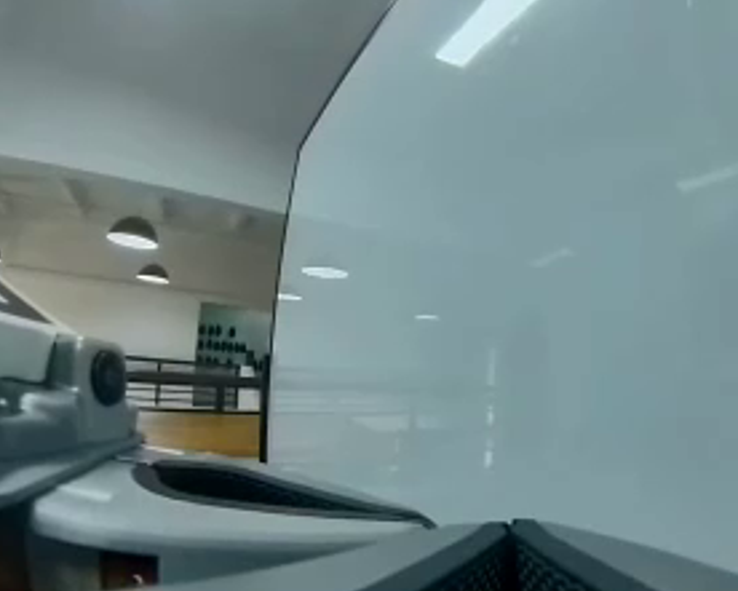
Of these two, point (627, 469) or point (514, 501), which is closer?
point (627, 469)

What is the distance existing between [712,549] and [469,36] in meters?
0.42

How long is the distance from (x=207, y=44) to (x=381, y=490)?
2.23 meters

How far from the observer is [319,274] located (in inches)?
25.46

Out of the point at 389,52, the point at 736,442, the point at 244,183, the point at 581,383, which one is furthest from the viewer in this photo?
the point at 244,183

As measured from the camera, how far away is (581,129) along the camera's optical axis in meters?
0.20

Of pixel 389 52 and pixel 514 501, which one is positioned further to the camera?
pixel 389 52

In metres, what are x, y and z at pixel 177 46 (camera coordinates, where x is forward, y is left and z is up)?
(1.913, 0.998, 1.196)

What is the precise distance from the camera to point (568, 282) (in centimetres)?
19.3

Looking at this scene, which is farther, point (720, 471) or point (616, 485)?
point (616, 485)

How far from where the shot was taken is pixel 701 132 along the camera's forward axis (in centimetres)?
12.7

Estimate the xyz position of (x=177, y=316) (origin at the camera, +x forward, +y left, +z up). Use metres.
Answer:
(5.107, 2.346, -0.229)

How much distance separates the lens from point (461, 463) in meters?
0.26

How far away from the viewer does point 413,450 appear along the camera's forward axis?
1.047 feet

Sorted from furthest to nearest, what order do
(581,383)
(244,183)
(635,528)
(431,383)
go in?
(244,183) > (431,383) > (581,383) > (635,528)

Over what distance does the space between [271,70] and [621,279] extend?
2.33 m

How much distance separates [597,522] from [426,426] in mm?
165

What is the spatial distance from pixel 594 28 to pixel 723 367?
20.8 cm

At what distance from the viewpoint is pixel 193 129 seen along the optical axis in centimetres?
253.6

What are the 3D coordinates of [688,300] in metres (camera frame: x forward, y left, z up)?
(0.126, -0.124, 0.000)

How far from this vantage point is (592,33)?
0.639 feet

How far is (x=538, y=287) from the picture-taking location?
213 millimetres

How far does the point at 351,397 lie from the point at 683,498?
0.38 metres
